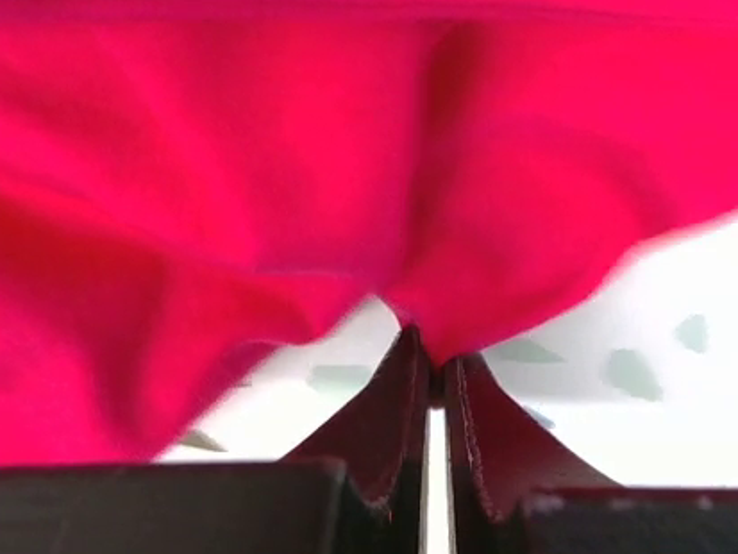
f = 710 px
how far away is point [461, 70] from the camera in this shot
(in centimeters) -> Looks like 11.6 cm.
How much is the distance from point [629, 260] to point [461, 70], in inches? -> I get 2.0 in.
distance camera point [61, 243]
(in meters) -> Close to 0.144 m.
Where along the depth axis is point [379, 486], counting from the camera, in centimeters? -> The depth is 7.2 cm.
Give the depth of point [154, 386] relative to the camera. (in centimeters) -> The camera is 15.4 cm from point [154, 386].
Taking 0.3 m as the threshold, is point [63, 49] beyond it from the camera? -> no
